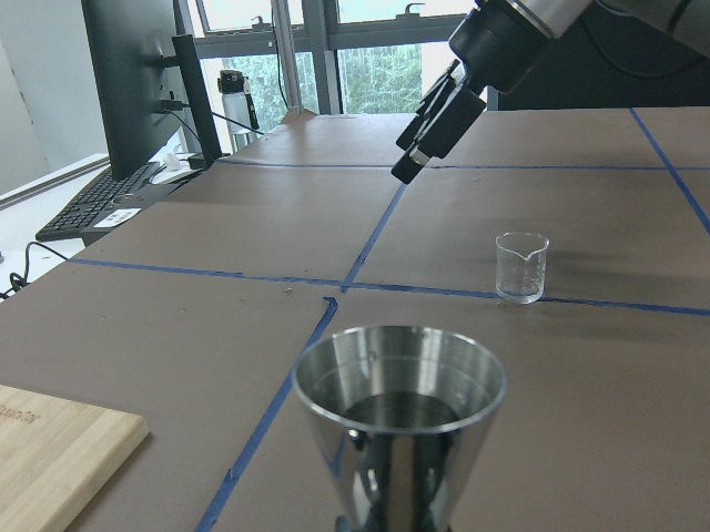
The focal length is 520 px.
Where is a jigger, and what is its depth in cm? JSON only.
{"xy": [401, 401], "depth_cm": 20.4}
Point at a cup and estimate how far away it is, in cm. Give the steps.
Location: (521, 255)
Endpoints: (496, 267), (545, 267)
Apparent size = 545 - 496 = 49 px
Real size: about 4.5 cm
Distance = focal length * real size / apparent size = 520 * 4.5 / 49 = 47.8 cm
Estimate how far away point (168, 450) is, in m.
0.387
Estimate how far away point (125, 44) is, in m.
0.862
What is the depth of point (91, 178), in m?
1.340
